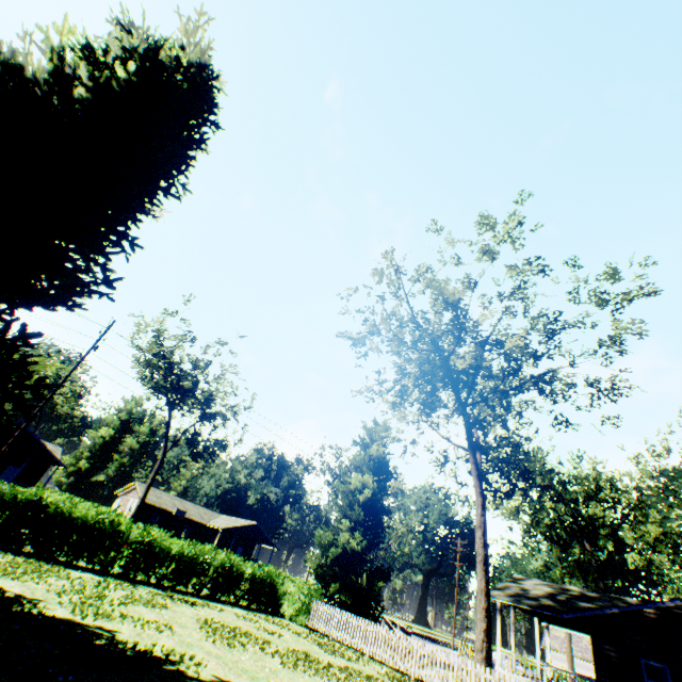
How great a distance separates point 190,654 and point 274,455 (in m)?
70.0

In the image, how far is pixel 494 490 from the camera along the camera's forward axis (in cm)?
2114

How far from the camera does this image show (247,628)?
14078 millimetres

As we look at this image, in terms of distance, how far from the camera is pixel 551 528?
4256 cm

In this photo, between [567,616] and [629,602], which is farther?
[629,602]

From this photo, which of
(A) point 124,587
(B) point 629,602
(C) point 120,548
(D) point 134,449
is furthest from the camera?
(D) point 134,449

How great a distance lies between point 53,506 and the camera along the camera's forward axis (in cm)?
1488

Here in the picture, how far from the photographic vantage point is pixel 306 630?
735 inches

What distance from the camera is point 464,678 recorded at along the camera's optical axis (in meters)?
13.9

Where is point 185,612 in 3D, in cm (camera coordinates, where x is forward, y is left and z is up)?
(1317, 599, -1048)

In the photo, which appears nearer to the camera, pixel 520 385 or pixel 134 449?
pixel 520 385

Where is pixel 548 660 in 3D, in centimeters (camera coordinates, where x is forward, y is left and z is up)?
(2612, -1588, -2445)

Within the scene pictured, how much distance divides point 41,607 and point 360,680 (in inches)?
395

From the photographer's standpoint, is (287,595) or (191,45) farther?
(287,595)

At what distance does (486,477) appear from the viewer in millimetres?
21328

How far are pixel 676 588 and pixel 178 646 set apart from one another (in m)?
110

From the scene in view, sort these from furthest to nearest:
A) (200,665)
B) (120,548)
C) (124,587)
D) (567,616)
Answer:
1. (567,616)
2. (120,548)
3. (124,587)
4. (200,665)

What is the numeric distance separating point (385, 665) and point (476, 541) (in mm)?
7164

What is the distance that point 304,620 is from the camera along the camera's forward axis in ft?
63.8

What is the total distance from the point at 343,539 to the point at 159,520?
3357cm

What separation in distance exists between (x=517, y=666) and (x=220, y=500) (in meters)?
53.5

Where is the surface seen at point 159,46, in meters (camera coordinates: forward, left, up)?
(12.63, 6.73, 10.92)

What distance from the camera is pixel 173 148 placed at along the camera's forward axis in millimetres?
14227
